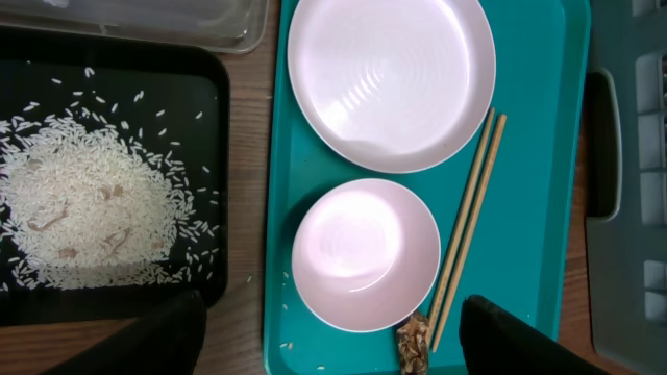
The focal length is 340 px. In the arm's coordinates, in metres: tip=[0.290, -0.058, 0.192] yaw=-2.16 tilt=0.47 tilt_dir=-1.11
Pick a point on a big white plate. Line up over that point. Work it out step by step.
Big white plate: at (392, 57)
Going straight down, the gripper lands at: (277, 217)
Offset right in the image ≈ 0.099 m
Offset up in the image ≈ 0.137 m
Image right, in the arm's axes = (cos(yaw), sin(yaw)) = (cos(-2.16), sin(-2.16)) = (-0.556, -0.831)
Image up, in the arm's axes = (-sin(yaw), cos(yaw)) = (0.831, -0.556)
Move = offset right × image right + offset up × image up = 0.099 × (-0.556, -0.831) + 0.137 × (0.831, -0.556) = (0.059, -0.158) m
New position = tip + move = (0.290, -0.058) + (0.059, -0.158) = (0.349, -0.216) m
Distance to move = √(0.059² + (-0.158)²) = 0.169 m
Lined up before moving (within 0.02 m)? 0.169 ≥ 0.02, so no
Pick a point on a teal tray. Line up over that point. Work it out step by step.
Teal tray: at (513, 272)
Going straight down, the gripper lands at: (277, 217)
Offset right in the image ≈ 0.241 m
Offset up in the image ≈ -0.065 m
Image right, in the arm's axes = (cos(yaw), sin(yaw)) = (cos(-2.16), sin(-2.16)) = (-0.556, -0.831)
Image up, in the arm's axes = (-sin(yaw), cos(yaw)) = (0.831, -0.556)
Move = offset right × image right + offset up × image up = 0.241 × (-0.556, -0.831) + (-0.065) × (0.831, -0.556) = (-0.188, -0.164) m
New position = tip + move = (0.290, -0.058) + (-0.188, -0.164) = (0.102, -0.222) m
Distance to move = √((-0.188)² + (-0.164)²) = 0.249 m
Lined up before moving (within 0.02 m)? 0.249 ≥ 0.02, so no
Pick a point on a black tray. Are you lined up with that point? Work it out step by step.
Black tray: at (179, 73)
Going straight down, the gripper lands at: (277, 217)
Offset right in the image ≈ -0.074 m
Offset up in the image ≈ 0.113 m
Image right, in the arm's axes = (cos(yaw), sin(yaw)) = (cos(-2.16), sin(-2.16)) = (-0.556, -0.831)
Image up, in the arm's axes = (-sin(yaw), cos(yaw)) = (0.831, -0.556)
Move = offset right × image right + offset up × image up = -0.074 × (-0.556, -0.831) + 0.113 × (0.831, -0.556) = (0.135, -0.001) m
New position = tip + move = (0.290, -0.058) + (0.135, -0.001) = (0.425, -0.059) m
Distance to move = √(0.135² + (-0.001)²) = 0.135 m
Lined up (within 0.02 m)? 0.135 ≥ 0.02, so no
